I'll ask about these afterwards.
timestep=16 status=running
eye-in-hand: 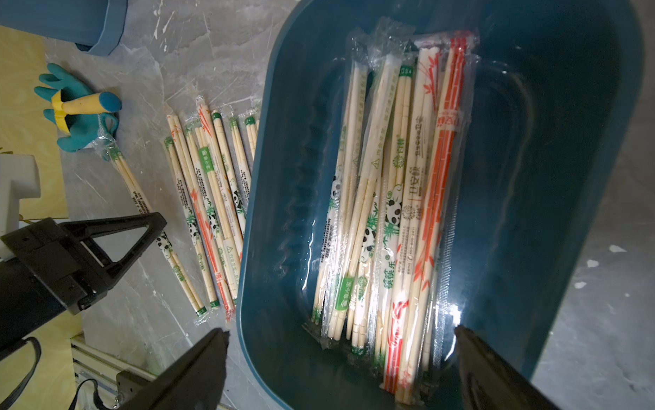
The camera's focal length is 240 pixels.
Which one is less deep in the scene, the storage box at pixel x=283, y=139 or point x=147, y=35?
The storage box at pixel x=283, y=139.
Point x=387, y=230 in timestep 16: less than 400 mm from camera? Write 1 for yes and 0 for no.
1
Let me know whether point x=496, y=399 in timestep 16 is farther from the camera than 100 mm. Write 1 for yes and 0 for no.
0
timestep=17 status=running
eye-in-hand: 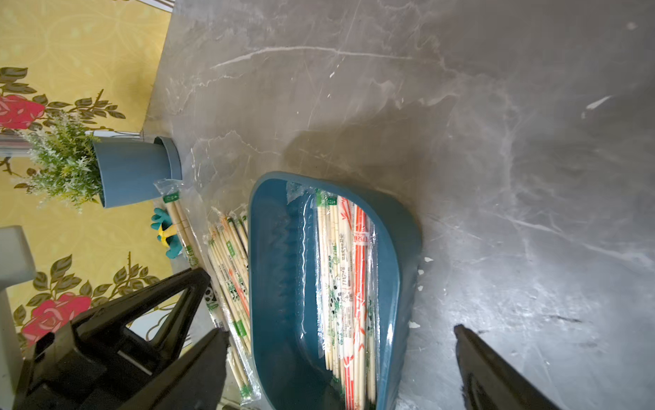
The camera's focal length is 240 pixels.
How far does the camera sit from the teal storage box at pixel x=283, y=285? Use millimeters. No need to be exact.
289 mm.
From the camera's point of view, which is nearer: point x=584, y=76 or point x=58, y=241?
Point x=584, y=76.
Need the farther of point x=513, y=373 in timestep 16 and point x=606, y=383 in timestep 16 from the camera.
Point x=606, y=383 in timestep 16.
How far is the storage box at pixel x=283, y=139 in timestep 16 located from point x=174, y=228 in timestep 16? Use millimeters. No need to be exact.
237 mm.
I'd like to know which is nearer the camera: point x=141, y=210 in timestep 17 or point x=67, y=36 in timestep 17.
Point x=67, y=36 in timestep 17.
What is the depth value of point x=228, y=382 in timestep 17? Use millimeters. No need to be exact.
499 mm.
